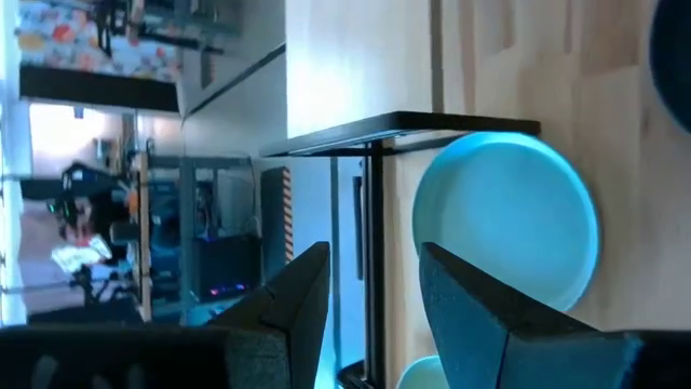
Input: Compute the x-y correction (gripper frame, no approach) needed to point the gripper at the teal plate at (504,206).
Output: right by 14.2 cm, then down by 6.9 cm
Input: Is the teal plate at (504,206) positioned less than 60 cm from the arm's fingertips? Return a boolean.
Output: true
